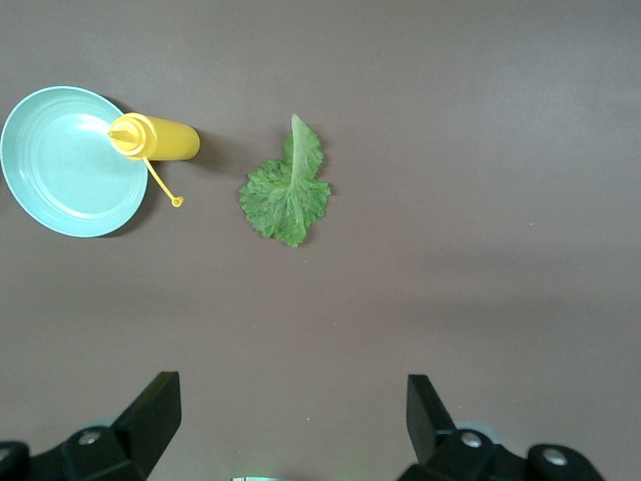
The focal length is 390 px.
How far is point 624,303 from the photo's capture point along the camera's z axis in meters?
0.56

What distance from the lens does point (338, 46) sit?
1.633 ft

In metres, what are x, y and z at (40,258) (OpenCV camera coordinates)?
(-0.423, 0.023, 0.575)

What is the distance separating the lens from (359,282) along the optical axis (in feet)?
1.86

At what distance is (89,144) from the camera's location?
1.735 feet

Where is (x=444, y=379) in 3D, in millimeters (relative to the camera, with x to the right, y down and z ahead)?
(188, 213, 600)

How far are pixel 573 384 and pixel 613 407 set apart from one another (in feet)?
0.25

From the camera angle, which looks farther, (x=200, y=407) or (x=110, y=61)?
(x=200, y=407)

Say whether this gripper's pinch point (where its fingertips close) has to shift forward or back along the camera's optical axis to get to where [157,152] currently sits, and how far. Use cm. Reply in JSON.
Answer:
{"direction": "forward", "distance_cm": 25.0}

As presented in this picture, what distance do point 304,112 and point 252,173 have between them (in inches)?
4.26

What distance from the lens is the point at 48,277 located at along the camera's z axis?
58.1 centimetres

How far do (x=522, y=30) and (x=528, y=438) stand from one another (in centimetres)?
60.5

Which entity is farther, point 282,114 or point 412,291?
point 412,291

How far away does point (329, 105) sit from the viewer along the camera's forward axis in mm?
515

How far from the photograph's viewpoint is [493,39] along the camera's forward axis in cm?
49.1

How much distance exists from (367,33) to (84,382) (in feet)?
2.21

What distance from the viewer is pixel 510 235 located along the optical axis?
54.7 centimetres

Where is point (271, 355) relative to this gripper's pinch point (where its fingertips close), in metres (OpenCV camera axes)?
(-0.068, 0.115, 0.436)

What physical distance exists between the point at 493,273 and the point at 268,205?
1.102 feet

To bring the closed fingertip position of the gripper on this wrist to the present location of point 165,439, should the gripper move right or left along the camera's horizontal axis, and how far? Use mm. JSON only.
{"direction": "left", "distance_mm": 45}

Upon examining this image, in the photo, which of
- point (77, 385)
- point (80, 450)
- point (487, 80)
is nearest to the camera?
point (80, 450)

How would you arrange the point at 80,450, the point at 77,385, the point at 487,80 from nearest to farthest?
the point at 80,450 → the point at 487,80 → the point at 77,385

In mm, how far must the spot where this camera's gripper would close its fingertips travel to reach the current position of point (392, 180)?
412

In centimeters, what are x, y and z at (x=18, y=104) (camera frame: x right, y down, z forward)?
(-39.5, -17.9, 49.8)

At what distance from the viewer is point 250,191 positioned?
53.7cm

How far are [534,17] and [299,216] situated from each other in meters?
0.39
